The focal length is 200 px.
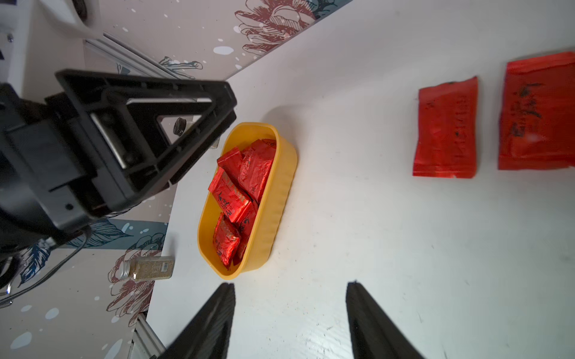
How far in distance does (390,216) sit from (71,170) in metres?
0.274

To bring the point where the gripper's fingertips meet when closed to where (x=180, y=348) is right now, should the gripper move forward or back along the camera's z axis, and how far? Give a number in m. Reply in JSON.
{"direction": "back", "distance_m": 0.033}

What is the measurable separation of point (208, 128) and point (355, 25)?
353mm

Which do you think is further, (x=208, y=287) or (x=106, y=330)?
(x=106, y=330)

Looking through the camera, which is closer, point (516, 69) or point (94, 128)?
point (94, 128)

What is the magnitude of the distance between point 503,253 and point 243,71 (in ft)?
1.997

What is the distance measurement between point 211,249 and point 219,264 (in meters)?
0.048

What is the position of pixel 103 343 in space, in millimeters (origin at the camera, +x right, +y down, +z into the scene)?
(-542, 454, 589)

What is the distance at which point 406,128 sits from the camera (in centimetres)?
25.5

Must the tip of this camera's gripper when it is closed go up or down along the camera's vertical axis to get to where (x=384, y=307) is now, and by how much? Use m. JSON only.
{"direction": "down", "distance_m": 0.086}

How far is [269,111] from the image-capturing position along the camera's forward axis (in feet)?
1.474

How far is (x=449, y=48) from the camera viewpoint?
246 millimetres

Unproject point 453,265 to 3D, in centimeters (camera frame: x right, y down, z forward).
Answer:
(16.3, 8.1, 19.8)

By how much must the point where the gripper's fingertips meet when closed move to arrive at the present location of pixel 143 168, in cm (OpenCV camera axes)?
(-7.9, -5.5, 1.4)

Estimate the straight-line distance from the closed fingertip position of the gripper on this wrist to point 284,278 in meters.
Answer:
0.249

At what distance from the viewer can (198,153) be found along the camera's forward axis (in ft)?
0.474

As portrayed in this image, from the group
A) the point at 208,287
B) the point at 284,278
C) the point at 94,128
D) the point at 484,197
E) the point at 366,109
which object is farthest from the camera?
the point at 208,287

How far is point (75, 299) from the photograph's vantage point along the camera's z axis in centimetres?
54.9

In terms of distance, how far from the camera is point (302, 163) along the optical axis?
35.2 cm

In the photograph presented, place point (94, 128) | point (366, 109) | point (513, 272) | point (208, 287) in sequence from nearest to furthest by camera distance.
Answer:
1. point (94, 128)
2. point (513, 272)
3. point (366, 109)
4. point (208, 287)

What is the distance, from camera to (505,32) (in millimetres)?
214

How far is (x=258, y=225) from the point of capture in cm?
30.2

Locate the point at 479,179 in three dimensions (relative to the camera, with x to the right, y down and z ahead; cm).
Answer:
(19.1, 0.2, 20.1)

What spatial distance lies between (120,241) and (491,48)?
2.958 ft

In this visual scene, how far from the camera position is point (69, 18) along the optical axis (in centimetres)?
11.9

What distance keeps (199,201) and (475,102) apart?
57.7 cm

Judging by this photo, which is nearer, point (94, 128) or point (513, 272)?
point (94, 128)
